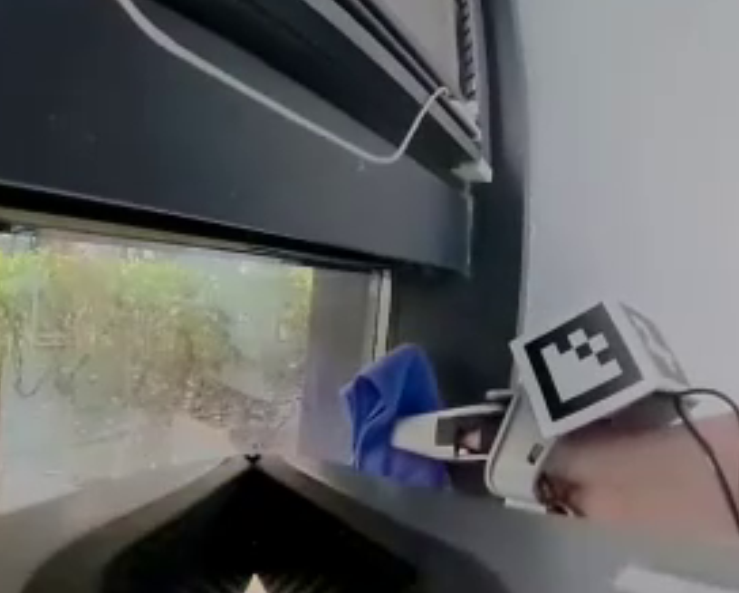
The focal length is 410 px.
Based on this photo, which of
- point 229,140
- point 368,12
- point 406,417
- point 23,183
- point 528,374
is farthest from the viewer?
point 406,417

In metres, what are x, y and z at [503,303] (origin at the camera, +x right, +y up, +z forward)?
(0.121, -0.007, 0.376)

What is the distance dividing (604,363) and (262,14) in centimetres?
22.4

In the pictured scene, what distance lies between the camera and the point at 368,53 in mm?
167

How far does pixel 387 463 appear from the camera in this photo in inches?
12.76

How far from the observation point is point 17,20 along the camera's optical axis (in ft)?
0.20

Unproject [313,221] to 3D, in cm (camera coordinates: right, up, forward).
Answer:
(-2.3, 3.2, 17.4)

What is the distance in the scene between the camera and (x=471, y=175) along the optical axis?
1.135 feet

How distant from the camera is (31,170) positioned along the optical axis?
0.07m

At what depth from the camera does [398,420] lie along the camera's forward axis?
32.4cm

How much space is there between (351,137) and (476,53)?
21.9cm

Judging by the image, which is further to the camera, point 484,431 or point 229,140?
point 484,431

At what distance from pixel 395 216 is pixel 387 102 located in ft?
0.22

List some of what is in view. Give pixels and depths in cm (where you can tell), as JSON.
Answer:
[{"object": "thin white cord", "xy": [186, 66]}, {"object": "cloth", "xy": [392, 398], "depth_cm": 32.6}]

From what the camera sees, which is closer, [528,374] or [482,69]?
[528,374]

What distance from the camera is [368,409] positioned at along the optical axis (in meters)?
0.33

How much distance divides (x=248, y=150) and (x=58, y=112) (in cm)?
6.9

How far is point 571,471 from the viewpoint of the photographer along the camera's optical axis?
0.21 meters
